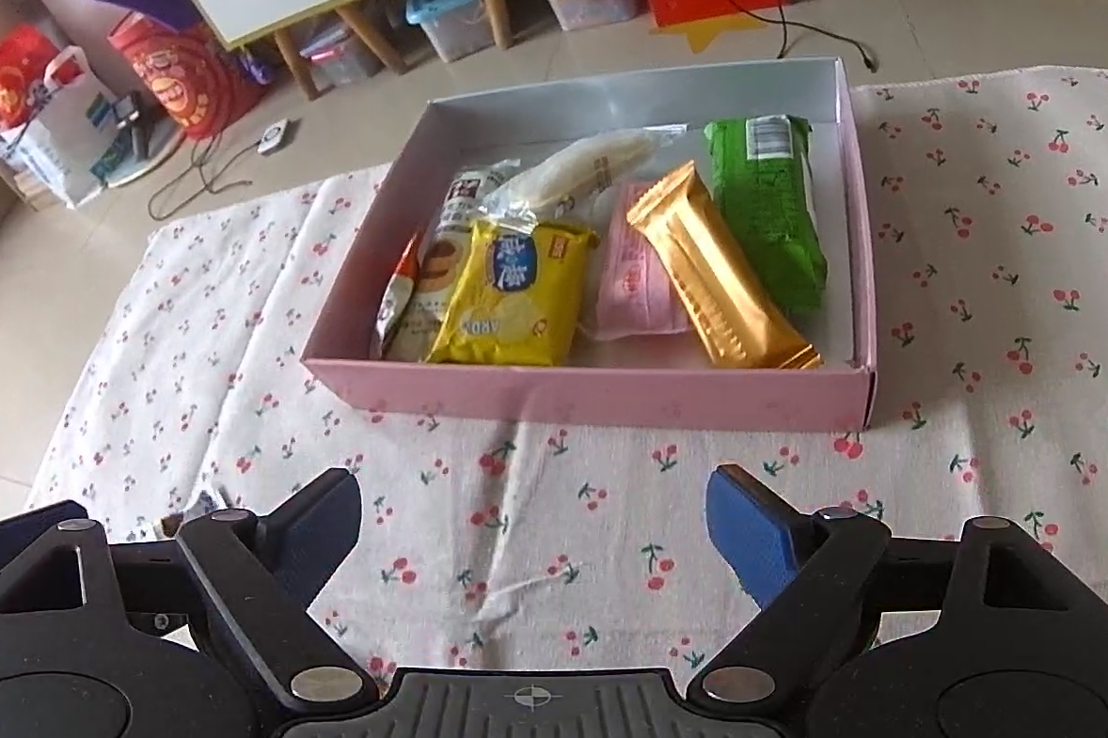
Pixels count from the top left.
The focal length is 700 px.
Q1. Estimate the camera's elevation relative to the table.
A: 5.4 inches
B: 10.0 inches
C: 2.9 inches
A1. B: 10.0 inches

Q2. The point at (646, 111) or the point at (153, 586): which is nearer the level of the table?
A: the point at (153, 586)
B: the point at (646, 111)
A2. B: the point at (646, 111)

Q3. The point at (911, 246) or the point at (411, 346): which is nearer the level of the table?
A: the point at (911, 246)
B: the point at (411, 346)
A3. A: the point at (911, 246)

